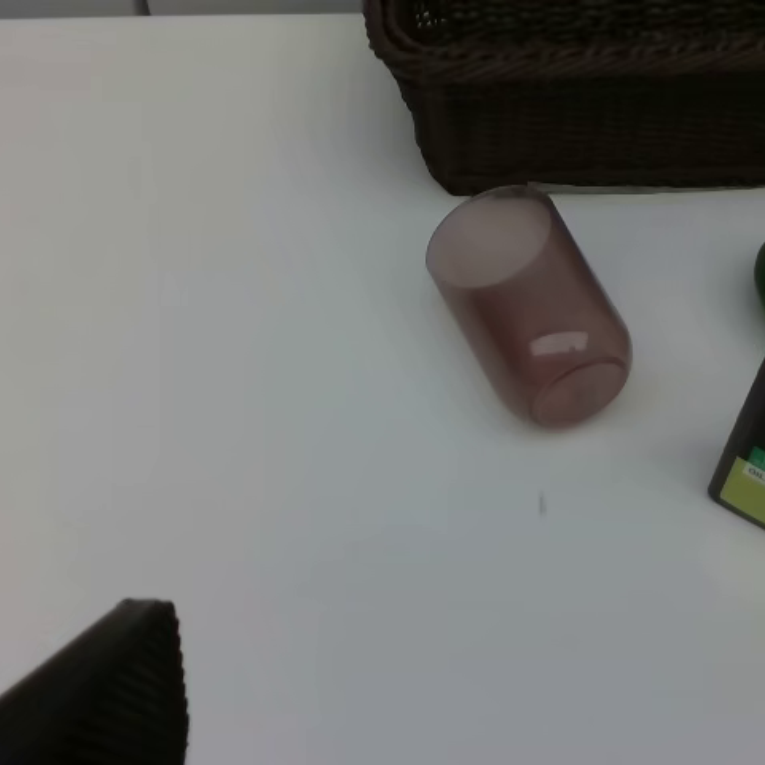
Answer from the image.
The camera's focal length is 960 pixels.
Question: Is the mauve cup neither right of the centre nor in the exact middle of the photo?
Answer: No.

Question: After a pan to centre the dark basket @ (655, 121) that stops halfway, on which side of centre does the dark basket @ (655, 121) remain, left or right?
Answer: Right.

